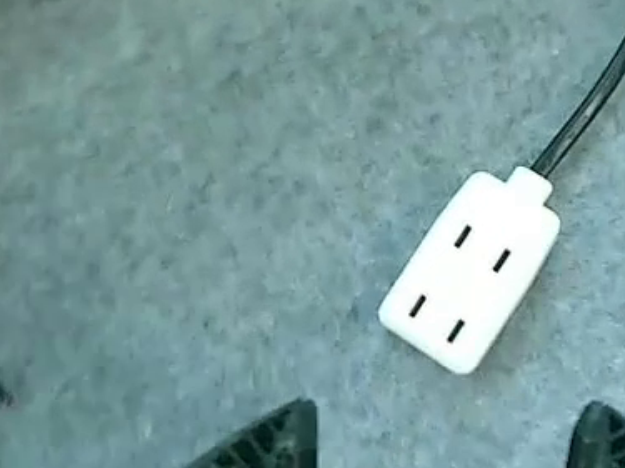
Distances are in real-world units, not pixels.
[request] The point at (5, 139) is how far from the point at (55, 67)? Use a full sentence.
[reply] The real-world distance between the point at (55, 67) and the point at (5, 139) is approximately 3.0 centimeters.
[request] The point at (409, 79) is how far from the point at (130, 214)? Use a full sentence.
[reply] The real-world distance between the point at (130, 214) and the point at (409, 79) is approximately 10.0 centimeters.
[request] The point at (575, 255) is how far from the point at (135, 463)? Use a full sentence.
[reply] The real-world distance between the point at (135, 463) and the point at (575, 255) is approximately 14.9 centimeters.
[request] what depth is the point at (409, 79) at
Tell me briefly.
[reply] The depth at the point at (409, 79) is 23.3 centimeters.
